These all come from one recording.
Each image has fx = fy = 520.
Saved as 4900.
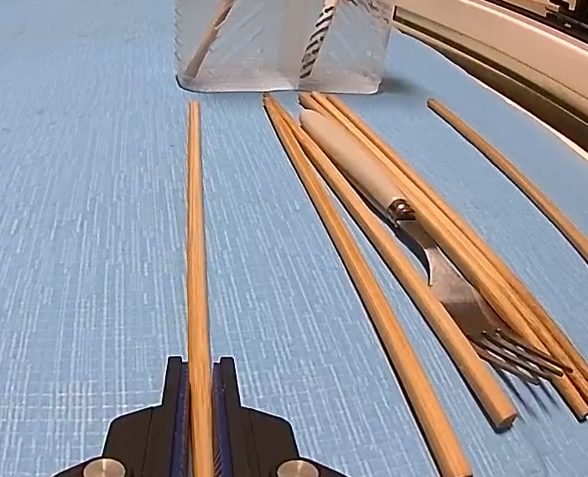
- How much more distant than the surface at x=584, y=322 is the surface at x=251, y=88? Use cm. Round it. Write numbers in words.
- Fourteen centimetres.
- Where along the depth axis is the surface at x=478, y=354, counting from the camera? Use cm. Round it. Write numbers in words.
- Fifteen centimetres.
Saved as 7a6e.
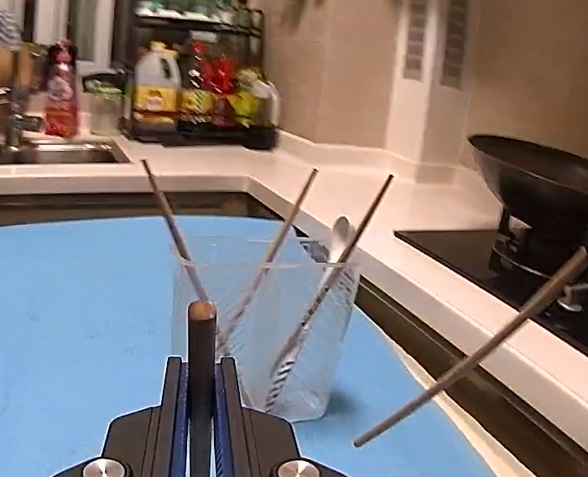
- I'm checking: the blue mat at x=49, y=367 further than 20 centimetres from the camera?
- Yes.
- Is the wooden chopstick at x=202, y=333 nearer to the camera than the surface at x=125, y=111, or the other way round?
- The wooden chopstick at x=202, y=333.
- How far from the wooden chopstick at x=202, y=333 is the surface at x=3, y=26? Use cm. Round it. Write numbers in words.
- One hundred twenty-six centimetres.
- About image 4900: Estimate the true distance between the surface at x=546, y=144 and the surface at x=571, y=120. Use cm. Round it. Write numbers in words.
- Thirteen centimetres.
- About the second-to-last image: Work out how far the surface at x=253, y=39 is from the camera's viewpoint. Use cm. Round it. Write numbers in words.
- Thirty centimetres.
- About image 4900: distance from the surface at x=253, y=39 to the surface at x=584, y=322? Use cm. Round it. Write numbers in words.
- Twenty-four centimetres.
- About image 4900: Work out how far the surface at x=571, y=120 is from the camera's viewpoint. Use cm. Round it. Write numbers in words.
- Forty-one centimetres.
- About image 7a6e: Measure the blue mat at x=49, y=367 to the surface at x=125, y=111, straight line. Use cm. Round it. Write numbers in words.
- One hundred nine centimetres.
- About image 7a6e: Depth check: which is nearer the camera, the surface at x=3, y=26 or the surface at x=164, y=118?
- The surface at x=3, y=26.
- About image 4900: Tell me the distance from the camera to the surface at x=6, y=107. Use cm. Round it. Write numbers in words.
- Twenty-six centimetres.
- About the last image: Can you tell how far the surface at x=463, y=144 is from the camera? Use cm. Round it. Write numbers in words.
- One hundred twenty-nine centimetres.
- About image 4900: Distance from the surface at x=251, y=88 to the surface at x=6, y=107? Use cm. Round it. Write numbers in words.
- Fifteen centimetres.
